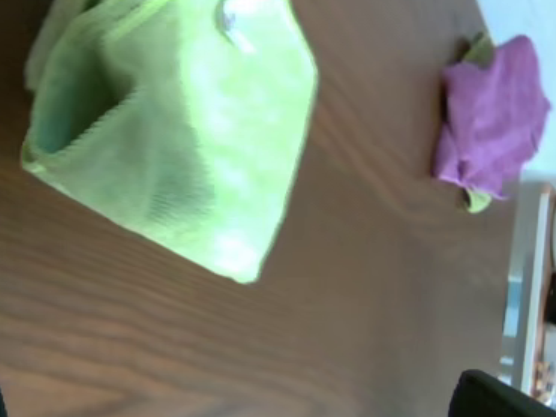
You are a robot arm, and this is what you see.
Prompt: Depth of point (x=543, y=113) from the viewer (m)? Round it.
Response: 0.64 m

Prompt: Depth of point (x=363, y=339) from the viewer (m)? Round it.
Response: 0.43 m

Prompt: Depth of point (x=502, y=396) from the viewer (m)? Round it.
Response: 0.08 m

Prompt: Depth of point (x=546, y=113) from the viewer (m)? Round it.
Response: 0.65 m

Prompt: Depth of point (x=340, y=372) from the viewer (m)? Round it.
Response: 0.40 m

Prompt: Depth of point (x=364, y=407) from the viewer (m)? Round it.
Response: 0.44 m

